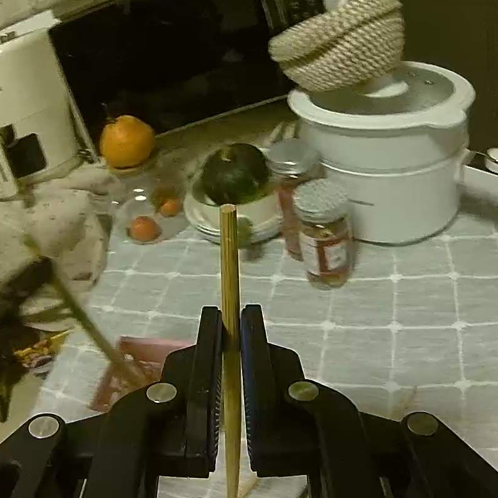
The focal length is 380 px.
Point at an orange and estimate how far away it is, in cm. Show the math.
Pixel: (127, 139)
Opposite edges: (126, 114), (126, 170)
Apparent size = 170 - 114 = 56 px
Actual size ≈ 7.9 cm
Distance from the camera = focal length × actual size / apparent size = 380 × 7.9 / 56 = 53.6 cm
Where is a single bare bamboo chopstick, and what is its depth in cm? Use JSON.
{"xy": [230, 256], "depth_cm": 12.6}
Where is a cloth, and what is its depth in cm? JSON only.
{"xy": [418, 312], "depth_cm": 37.3}
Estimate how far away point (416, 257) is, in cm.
43.3
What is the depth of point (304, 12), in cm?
55.5
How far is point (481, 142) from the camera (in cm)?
53.8
